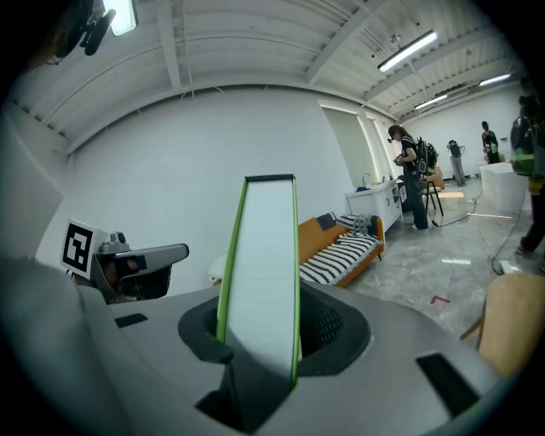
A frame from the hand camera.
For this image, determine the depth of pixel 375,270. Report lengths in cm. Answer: Somewhere near 111.2 cm.
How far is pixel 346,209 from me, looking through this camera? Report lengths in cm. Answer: It's 179.3 cm away.
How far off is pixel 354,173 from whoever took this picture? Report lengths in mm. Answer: That's 2073 mm.
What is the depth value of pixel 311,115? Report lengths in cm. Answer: About 166.6 cm.
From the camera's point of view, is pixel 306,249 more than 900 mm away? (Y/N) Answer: Y
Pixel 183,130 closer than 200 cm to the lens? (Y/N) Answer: Y
